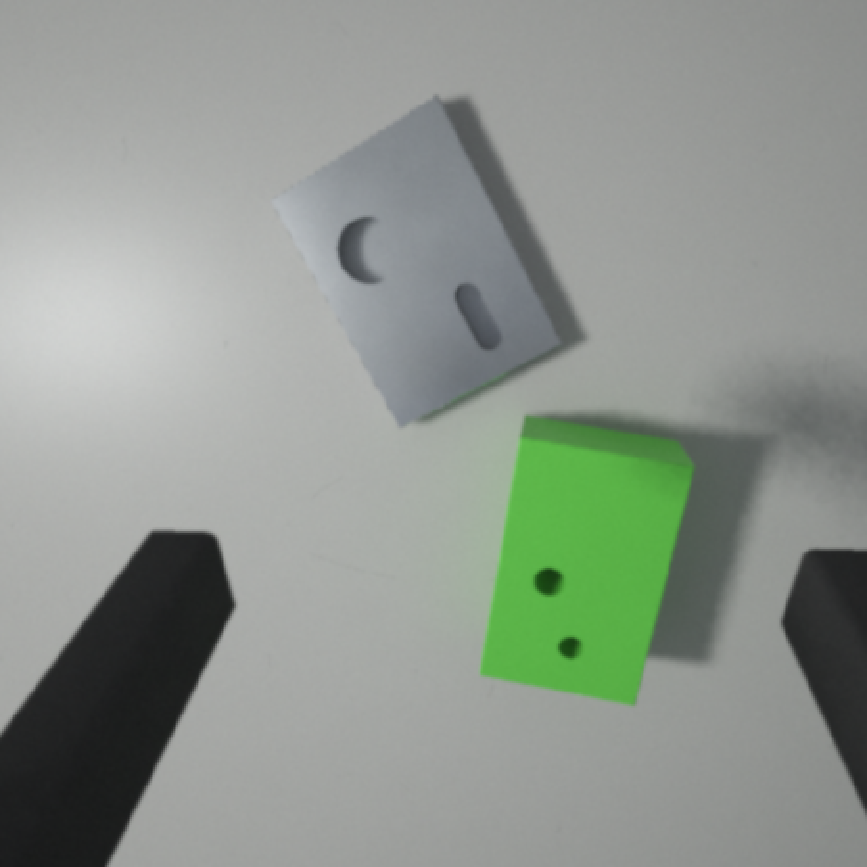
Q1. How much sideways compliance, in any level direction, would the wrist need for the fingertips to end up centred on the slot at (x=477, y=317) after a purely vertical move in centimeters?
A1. Roughly 4 centimetres.

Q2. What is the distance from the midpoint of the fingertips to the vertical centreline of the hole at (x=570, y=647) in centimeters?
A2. Roughly 8 centimetres.

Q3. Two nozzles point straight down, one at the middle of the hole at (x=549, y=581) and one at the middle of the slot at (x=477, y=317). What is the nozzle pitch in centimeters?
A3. Roughly 10 centimetres.

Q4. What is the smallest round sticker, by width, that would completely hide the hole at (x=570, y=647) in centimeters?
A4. Roughly 1 centimetre.

